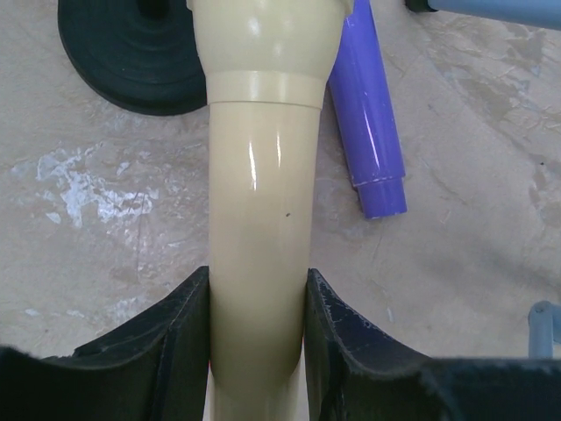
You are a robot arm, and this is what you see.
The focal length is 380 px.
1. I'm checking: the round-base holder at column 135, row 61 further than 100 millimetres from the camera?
yes
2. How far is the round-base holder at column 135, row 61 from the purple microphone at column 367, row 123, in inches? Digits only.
5.3
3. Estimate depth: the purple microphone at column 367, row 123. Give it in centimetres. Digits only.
21.3
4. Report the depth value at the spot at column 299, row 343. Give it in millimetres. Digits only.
125
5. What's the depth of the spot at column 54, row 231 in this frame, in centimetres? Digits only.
21.0
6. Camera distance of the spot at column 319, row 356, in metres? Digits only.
0.083
